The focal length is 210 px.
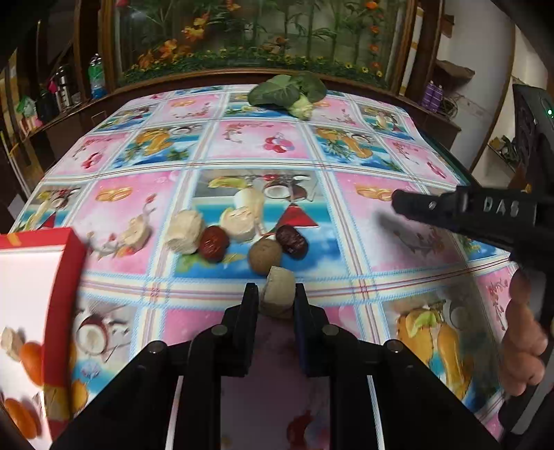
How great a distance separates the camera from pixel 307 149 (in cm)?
25.5

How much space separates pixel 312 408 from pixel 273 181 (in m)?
0.188

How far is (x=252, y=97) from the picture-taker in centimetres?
33.2

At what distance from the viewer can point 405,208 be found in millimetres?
137

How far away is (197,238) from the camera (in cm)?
13.6

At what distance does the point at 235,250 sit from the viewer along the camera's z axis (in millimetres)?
150

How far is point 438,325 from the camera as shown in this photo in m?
0.118

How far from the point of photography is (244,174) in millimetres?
207

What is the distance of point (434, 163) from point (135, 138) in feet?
1.718

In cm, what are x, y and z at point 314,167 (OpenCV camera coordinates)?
(4.3, -7.4, 22.6)

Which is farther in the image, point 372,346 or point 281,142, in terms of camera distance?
point 281,142

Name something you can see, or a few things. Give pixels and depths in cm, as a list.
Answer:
- tablecloth [346,222]: 17.7 cm
- brown round fruit [266,257]: 13.0 cm
- cream-coloured chunk [137,233]: 13.7 cm
- leafy green vegetable [289,92]: 30.3 cm
- larger cream chunk [184,231]: 13.1 cm
- red date [214,243]: 13.6 cm

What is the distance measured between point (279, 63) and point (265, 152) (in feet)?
3.560

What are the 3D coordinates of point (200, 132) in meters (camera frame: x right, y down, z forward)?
(-0.107, -0.146, 0.271)

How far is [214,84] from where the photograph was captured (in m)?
0.911

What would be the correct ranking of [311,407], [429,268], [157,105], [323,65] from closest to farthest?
[311,407] < [429,268] < [157,105] < [323,65]

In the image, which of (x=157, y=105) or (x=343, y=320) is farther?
(x=157, y=105)

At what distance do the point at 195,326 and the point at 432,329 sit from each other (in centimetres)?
16.6
